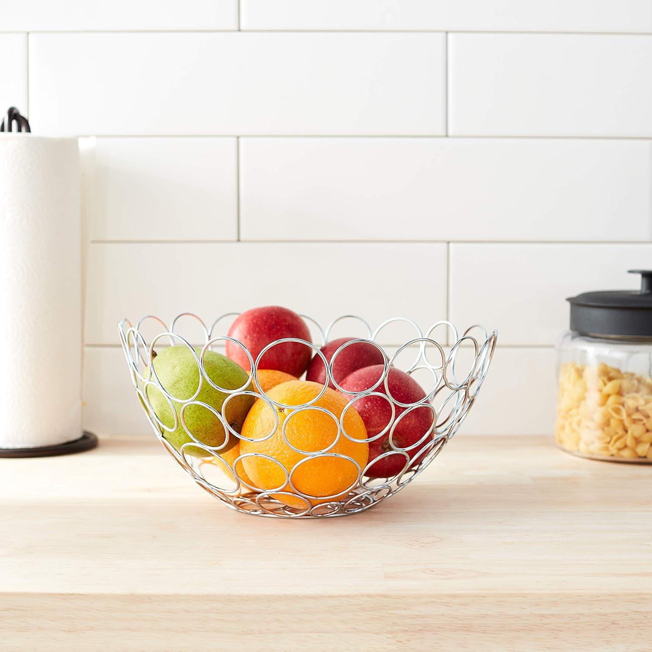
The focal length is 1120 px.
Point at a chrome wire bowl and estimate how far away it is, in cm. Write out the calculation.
Pixel: (362, 490)
Endpoints: (148, 419), (474, 401)
Span in pixels = sqrt((474 - 148)^2 + (419 - 401)^2) = 326 px
Real span: about 24.4 cm
Distance from the camera = focal length * real span / span in pixels = 1120 * 24.4 / 326 = 83.8 cm
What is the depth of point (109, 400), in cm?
113.6
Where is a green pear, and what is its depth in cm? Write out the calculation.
Pixel: (186, 386)
Endpoints: (167, 347), (230, 447)
Span in pixels = sqrt((230 - 167)^2 + (447 - 347)^2) = 118 px
Real span: about 8.3 cm
Distance from the camera = focal length * real span / span in pixels = 1120 * 8.3 / 118 = 78.8 cm
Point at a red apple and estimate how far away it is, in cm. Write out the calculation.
Pixel: (384, 414)
Endpoints: (376, 365), (402, 467)
Span in pixels = sqrt((402 - 376)^2 + (467 - 365)^2) = 105 px
Real span: about 7.6 cm
Distance from the camera = focal length * real span / span in pixels = 1120 * 7.6 / 105 = 81.1 cm
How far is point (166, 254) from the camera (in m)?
1.119
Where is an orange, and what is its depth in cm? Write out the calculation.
Pixel: (305, 440)
Endpoints: (250, 410), (356, 478)
Span in pixels = sqrt((356 - 250)^2 + (478 - 410)^2) = 126 px
Real span: about 8.7 cm
Distance from the camera = focal length * real span / span in pixels = 1120 * 8.7 / 126 = 77.3 cm
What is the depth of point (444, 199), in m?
1.114
